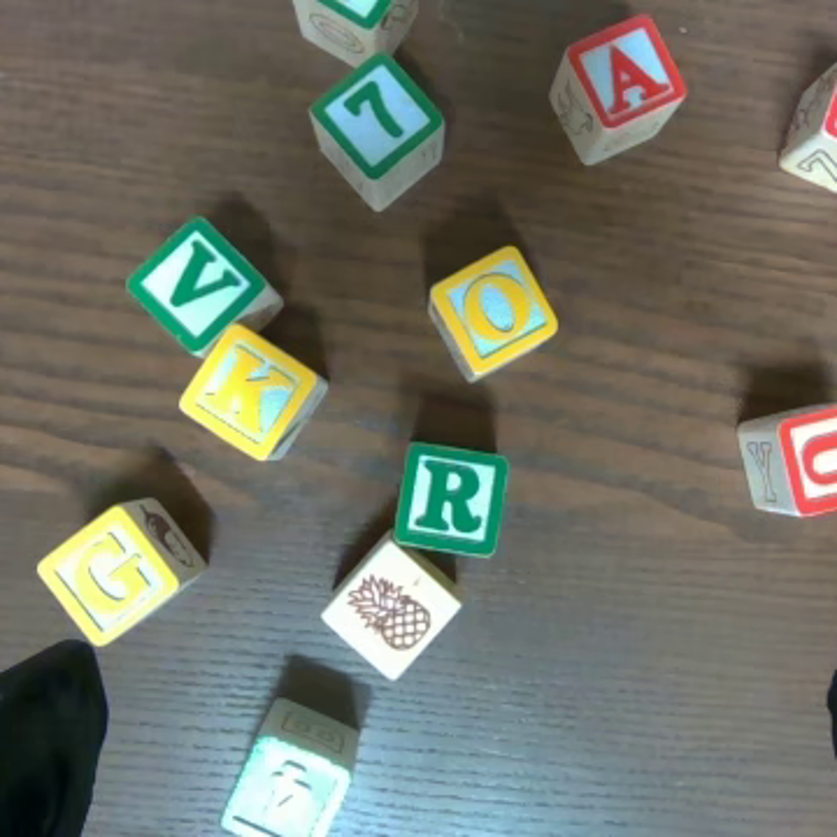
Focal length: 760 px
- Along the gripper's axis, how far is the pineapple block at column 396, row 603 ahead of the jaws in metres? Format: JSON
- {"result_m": 0.102}
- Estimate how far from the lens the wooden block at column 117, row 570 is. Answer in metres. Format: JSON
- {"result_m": 0.214}
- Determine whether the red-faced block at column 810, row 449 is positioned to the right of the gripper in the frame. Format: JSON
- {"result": true}
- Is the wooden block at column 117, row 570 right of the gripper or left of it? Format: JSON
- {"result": "left"}
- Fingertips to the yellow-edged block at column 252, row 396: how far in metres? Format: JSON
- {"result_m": 0.142}
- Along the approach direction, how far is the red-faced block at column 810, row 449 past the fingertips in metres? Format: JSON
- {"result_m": 0.131}
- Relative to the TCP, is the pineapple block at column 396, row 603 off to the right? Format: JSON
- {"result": false}
